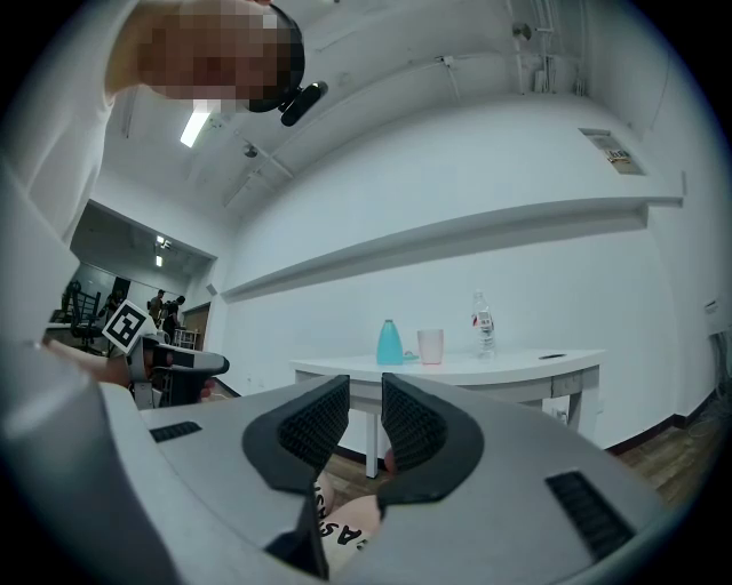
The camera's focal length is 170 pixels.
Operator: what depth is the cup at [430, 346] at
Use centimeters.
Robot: about 45.2 cm
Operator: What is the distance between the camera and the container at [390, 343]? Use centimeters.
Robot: about 50.5 cm
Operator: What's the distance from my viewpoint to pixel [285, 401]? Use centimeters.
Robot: about 6.6 cm
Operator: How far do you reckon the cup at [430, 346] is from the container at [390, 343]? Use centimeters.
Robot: about 11.8 cm
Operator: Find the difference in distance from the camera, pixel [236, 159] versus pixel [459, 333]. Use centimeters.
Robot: about 116.1 cm
